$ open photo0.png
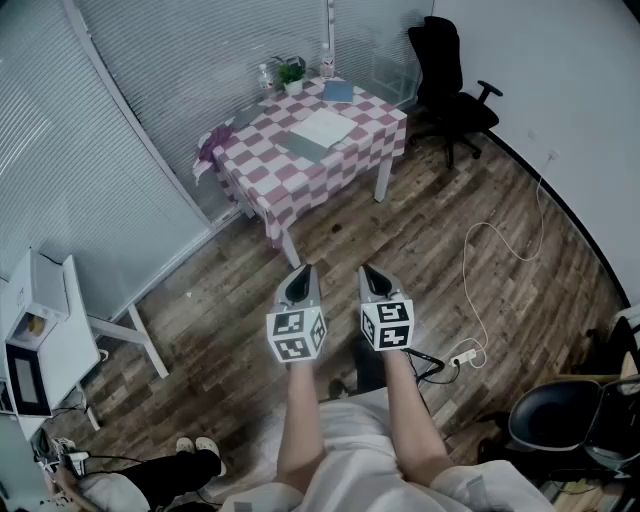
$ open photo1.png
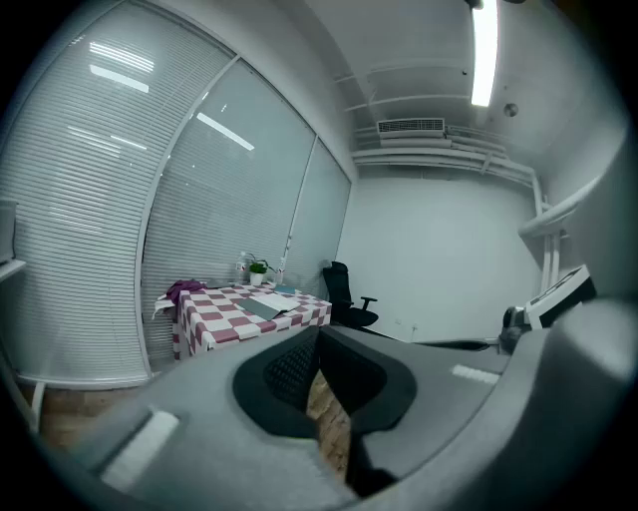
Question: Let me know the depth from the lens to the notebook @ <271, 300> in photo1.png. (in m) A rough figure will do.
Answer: ~0.8m.

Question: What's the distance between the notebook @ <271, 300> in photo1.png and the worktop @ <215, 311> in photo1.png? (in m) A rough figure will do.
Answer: ~0.3m.

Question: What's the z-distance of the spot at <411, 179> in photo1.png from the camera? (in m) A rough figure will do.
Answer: ~2.1m.

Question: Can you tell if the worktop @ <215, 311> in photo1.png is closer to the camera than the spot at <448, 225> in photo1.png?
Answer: Yes.

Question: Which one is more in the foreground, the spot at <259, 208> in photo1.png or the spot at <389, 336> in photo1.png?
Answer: The spot at <259, 208> in photo1.png.

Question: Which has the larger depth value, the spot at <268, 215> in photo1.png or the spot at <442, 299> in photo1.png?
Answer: The spot at <442, 299> in photo1.png.

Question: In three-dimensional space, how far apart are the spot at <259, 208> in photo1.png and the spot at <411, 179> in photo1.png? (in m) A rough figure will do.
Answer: ~2.4m.

